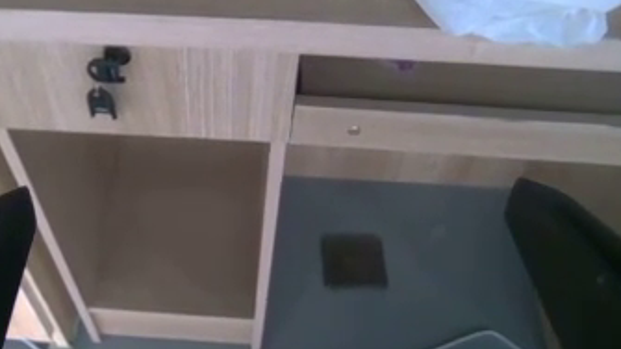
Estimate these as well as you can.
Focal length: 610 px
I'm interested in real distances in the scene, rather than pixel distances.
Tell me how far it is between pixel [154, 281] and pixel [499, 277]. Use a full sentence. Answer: In the real scene, pixel [154, 281] and pixel [499, 277] are separated by 63.5 centimetres, point to point.
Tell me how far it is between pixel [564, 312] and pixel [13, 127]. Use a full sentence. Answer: In the real scene, pixel [564, 312] and pixel [13, 127] are separated by 54.8 centimetres, point to point.
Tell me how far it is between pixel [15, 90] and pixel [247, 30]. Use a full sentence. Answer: In the real scene, pixel [15, 90] and pixel [247, 30] are separated by 22.0 centimetres, point to point.
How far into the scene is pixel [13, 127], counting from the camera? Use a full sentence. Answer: The camera sees pixel [13, 127] at a depth of 55.4 centimetres.
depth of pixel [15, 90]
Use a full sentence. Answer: The camera sees pixel [15, 90] at a depth of 52.2 centimetres.
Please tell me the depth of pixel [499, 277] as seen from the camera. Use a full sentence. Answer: Pixel [499, 277] sits 120.5 centimetres from the camera.
